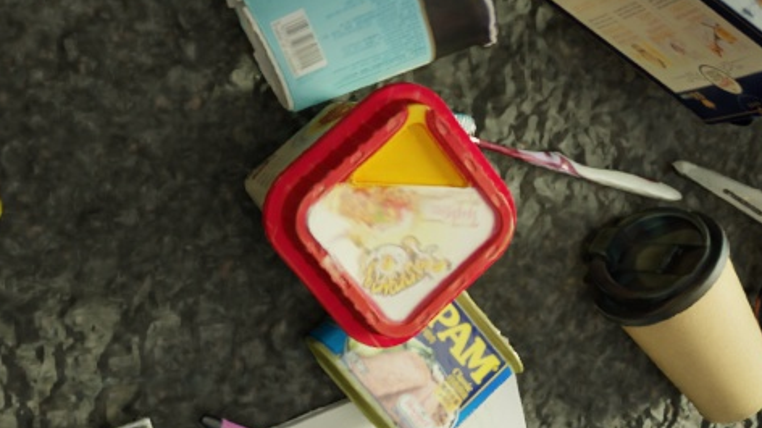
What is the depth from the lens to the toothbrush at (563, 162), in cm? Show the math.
Opposite edges: (460, 124), (679, 201)
True span across the view ≈ 14.5 cm
Span in the image = √((679 - 460)² + (201 - 124)²) = 232 px
Focal length ≈ 1480 px
Distance from the camera = focal length × true span / span in the image = 1480 × 14.5 / 232 = 92.5 cm
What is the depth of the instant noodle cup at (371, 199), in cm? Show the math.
Opposite edges: (303, 283), (477, 146)
True span across the view ≈ 12.1 cm
Span in the image = √((477 - 303)² + (283 - 146)²) = 221 px
Distance from the camera = focal length × true span / span in the image = 1480 × 12.1 / 221 = 81.0 cm
